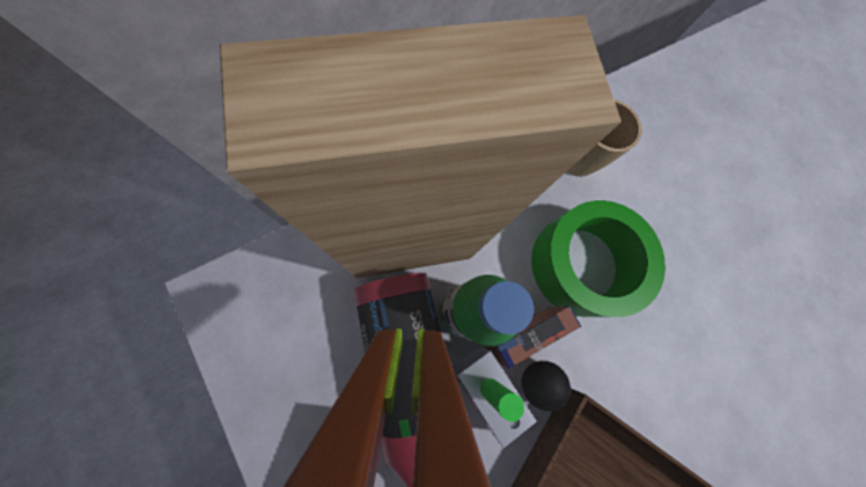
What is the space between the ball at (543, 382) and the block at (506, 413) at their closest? roughly 0.7 centimeters
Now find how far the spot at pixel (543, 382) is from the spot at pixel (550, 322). roughly 5.1 centimeters
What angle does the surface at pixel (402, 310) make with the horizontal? roughly 9 degrees
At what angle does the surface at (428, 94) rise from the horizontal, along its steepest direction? roughly 0 degrees
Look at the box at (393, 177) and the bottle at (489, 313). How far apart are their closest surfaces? roughly 2.7 centimeters
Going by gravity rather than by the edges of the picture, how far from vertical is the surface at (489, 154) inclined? roughly 0 degrees
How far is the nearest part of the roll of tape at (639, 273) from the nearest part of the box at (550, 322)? roughly 0.6 centimeters
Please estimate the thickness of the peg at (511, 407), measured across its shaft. roughly 1.7 centimeters
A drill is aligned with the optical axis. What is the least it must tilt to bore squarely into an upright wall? roughly 76 degrees
